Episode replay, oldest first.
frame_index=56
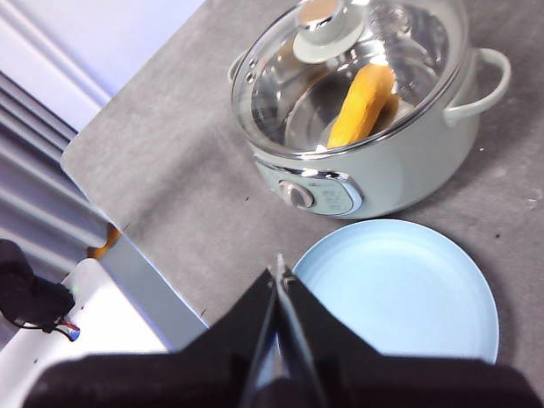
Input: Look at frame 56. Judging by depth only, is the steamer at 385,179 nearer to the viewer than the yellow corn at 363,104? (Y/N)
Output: Y
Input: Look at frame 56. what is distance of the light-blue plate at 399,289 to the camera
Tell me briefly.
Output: About 38.5 centimeters.
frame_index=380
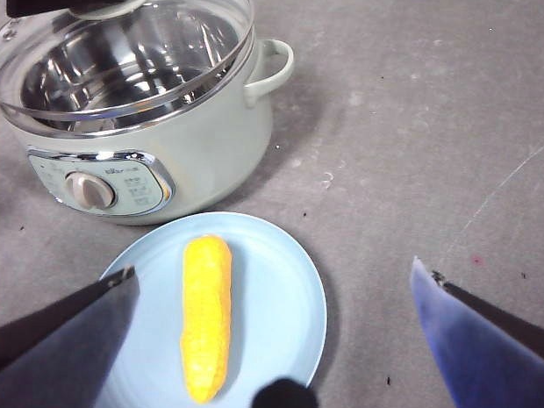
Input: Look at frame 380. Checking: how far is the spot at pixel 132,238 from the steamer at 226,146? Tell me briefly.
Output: Roughly 14.1 centimeters.
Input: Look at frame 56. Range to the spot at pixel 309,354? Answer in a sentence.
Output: I'd estimate 7.9 centimeters.
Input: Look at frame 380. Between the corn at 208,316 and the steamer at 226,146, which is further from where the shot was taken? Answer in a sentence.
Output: The steamer is farther.
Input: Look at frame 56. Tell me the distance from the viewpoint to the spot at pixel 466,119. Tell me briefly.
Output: Roughly 35.6 centimeters from the viewpoint.
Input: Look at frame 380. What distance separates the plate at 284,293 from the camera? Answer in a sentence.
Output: Its depth is about 34.1 centimeters.
